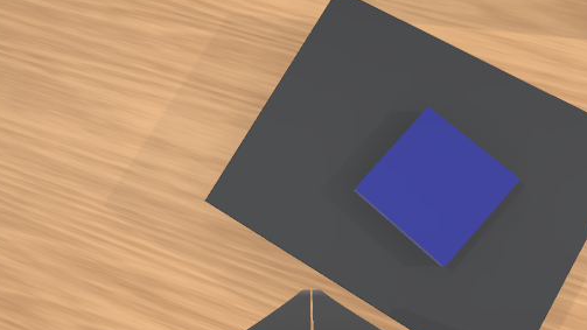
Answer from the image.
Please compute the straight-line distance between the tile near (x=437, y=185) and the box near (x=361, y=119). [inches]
~2.2in
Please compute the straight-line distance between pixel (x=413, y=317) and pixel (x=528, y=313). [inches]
~2.3in
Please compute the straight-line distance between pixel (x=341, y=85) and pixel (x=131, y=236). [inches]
~7.0in
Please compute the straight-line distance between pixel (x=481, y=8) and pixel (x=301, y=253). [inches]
~8.4in
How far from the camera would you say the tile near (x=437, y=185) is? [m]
Roughly 0.183m from the viewpoint.
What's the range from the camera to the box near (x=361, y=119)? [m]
About 0.203m.
